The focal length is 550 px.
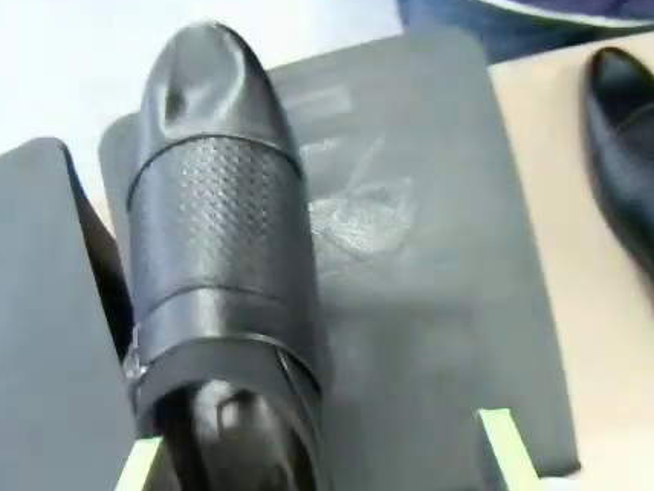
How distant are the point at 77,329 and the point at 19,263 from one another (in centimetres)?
5.3

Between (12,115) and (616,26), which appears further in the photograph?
(12,115)

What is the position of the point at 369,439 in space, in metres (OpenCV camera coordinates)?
(0.022, 0.099, 0.271)

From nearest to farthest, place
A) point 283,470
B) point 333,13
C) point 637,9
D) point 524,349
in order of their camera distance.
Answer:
1. point 283,470
2. point 524,349
3. point 637,9
4. point 333,13

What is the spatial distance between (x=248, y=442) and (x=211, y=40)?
7.04 inches

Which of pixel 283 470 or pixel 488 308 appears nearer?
pixel 283 470

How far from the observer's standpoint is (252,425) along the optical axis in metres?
0.180

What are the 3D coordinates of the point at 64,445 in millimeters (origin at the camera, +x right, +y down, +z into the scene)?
(-151, 114, 280)

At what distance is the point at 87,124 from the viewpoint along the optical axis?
1570mm

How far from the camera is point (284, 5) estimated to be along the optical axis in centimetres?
159.2

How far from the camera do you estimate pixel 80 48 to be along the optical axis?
166.5 cm

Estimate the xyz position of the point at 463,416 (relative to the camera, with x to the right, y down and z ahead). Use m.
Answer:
(0.071, 0.087, 0.269)

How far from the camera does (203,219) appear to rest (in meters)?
0.208

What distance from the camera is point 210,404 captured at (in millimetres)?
178

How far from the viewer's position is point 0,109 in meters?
1.643

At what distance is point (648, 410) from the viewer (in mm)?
320

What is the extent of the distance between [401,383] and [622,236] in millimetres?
197

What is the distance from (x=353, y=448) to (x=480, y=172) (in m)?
0.155

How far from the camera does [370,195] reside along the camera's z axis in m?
0.272

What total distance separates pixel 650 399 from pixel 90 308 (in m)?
0.357

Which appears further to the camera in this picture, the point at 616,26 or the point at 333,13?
the point at 333,13

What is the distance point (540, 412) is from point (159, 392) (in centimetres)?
19.5

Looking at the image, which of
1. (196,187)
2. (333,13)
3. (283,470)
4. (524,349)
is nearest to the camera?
(283,470)
